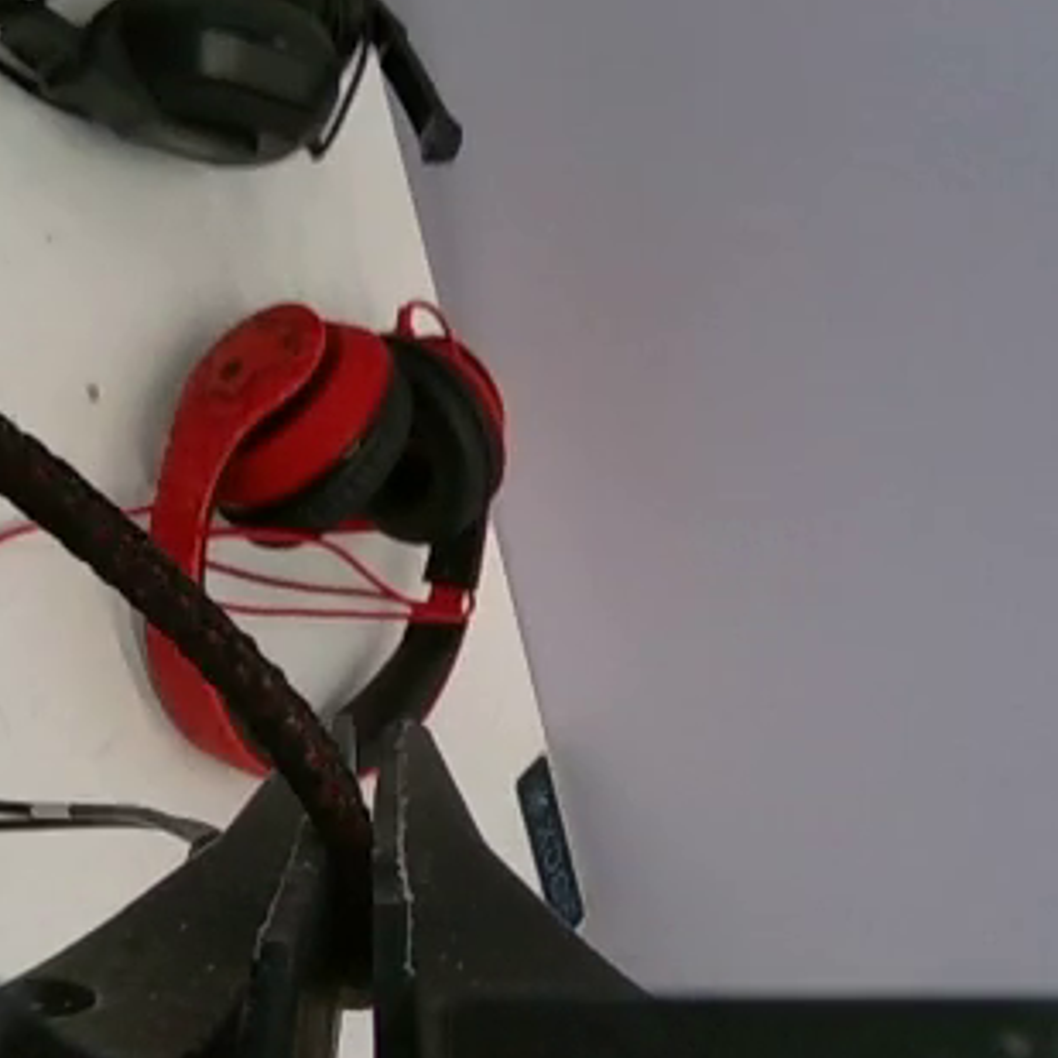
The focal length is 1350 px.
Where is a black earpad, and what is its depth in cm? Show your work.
Pixel: (446, 474)
Edges: (432, 541), (449, 364)
Size in pixels = √((449 − 432)² + (541 − 364)²) = 178 px
Actual size ≈ 7.4 cm
Depth = focal length × actual size / size in pixels = 1350 × 7.4 / 178 = 56.1 cm
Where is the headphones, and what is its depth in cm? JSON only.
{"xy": [227, 63], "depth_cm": 44.2}
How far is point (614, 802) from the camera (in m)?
0.728
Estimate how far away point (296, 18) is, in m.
0.457
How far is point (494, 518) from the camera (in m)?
0.691
